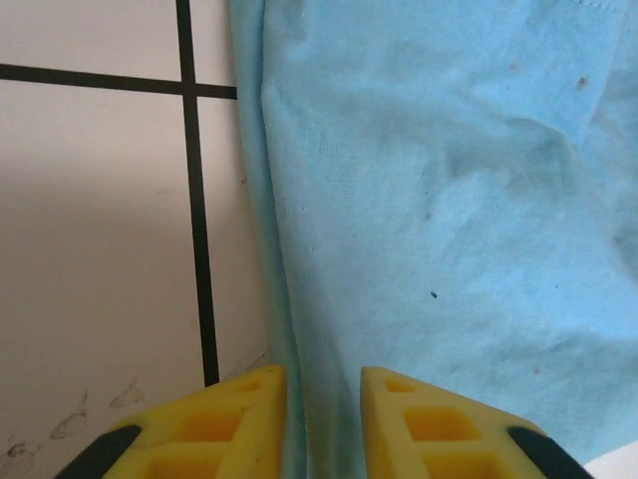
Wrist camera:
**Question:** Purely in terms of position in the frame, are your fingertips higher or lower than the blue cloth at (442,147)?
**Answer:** lower

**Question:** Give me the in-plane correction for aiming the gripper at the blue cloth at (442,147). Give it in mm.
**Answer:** 43 millimeters right, 40 millimeters up

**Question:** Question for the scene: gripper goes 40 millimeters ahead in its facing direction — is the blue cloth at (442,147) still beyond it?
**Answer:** yes

